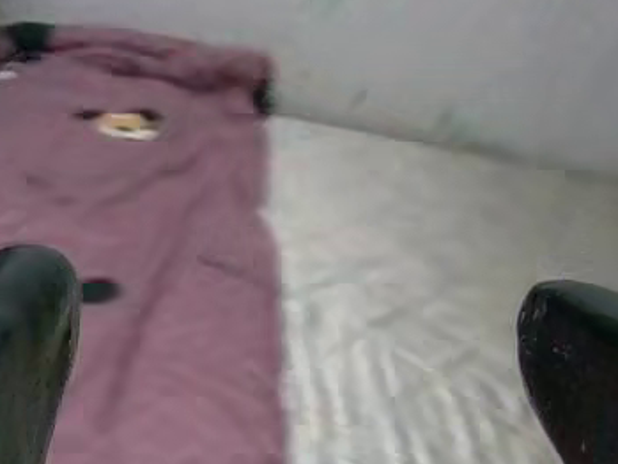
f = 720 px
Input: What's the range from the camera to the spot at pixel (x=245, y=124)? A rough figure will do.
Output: 126 centimeters
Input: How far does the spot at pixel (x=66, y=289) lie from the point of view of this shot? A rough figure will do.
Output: 10 centimeters
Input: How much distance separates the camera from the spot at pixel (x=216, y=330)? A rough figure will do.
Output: 72 centimeters
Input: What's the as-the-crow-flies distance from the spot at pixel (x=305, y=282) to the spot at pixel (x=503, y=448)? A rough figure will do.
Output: 31 centimeters
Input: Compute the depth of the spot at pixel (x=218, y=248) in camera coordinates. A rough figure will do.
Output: 86 centimeters
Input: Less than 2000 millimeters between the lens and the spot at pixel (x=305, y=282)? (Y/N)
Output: Y
